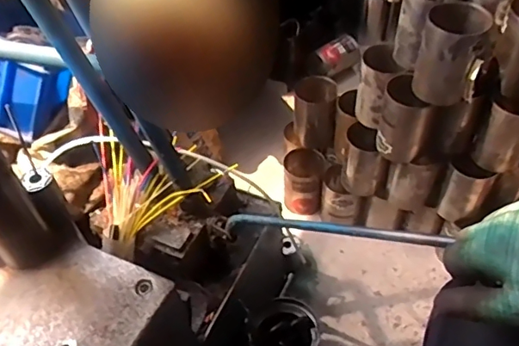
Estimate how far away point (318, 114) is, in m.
1.070
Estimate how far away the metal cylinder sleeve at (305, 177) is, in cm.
116.3
